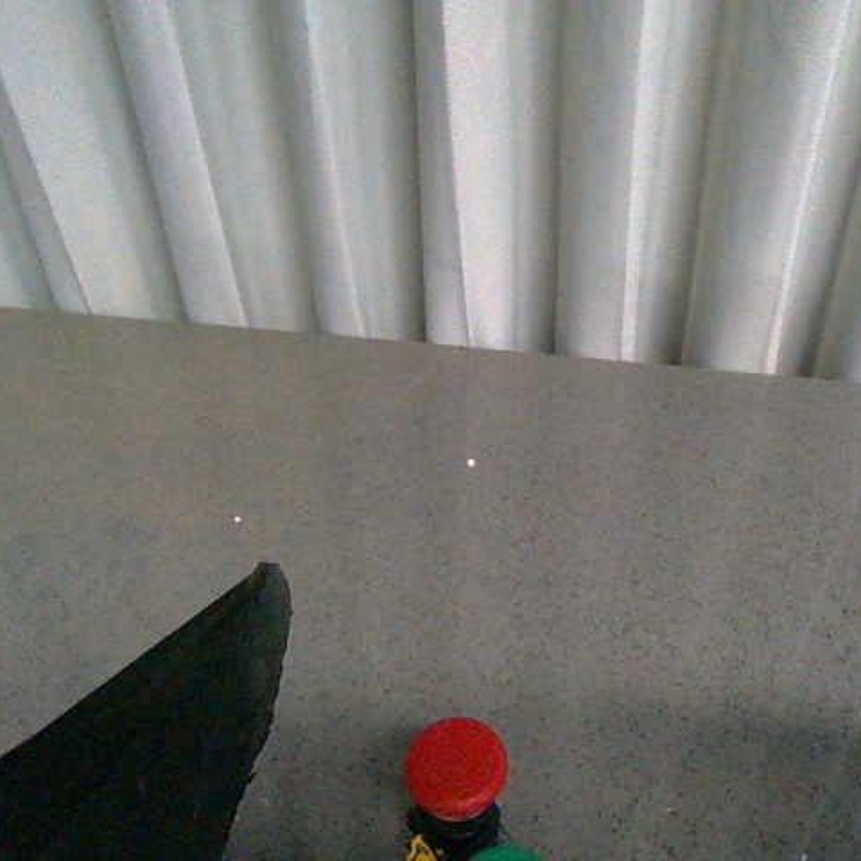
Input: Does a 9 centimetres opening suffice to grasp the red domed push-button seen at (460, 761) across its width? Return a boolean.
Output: True
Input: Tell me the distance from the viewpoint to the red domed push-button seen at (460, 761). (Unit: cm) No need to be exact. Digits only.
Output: 26
